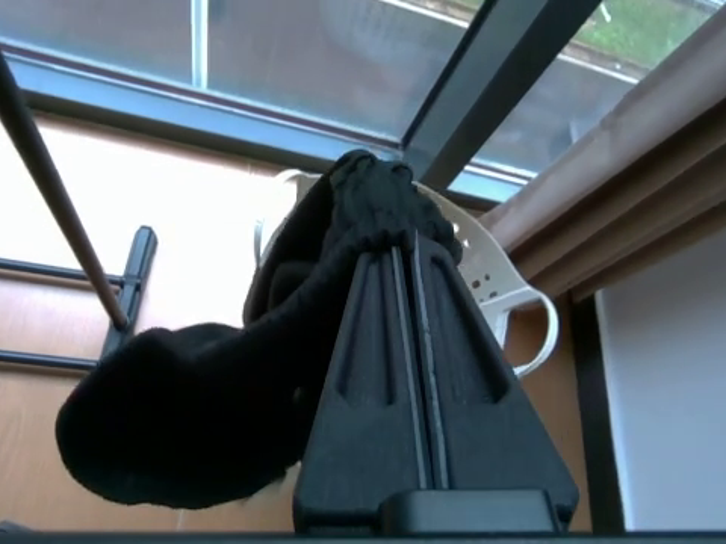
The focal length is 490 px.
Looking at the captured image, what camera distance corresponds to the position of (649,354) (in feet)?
4.116

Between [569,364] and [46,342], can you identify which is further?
[569,364]

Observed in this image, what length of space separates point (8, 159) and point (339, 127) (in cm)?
83.0

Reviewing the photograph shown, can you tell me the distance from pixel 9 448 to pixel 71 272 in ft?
1.182

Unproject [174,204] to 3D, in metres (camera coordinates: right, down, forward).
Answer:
(-0.466, -0.166, 1.207)

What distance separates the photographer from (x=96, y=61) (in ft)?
4.161

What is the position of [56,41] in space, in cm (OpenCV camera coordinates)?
(-78.4, -59.1, 123.9)

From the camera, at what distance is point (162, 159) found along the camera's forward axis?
1.255 m

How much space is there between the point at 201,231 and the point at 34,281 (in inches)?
14.57

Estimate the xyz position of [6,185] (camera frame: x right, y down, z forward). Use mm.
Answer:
(-815, -199, 1109)

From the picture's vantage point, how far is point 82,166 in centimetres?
117.6

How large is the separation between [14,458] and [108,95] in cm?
88.1

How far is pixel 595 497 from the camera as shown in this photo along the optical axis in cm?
125.2

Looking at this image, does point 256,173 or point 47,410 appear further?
point 256,173

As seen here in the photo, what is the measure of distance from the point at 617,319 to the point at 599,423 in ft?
0.951

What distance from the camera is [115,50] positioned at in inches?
49.79

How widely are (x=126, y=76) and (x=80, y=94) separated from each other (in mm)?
122

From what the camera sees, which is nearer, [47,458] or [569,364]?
[47,458]

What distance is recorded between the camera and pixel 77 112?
4.064ft

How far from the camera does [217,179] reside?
4.208 feet

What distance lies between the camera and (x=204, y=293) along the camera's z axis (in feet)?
3.737
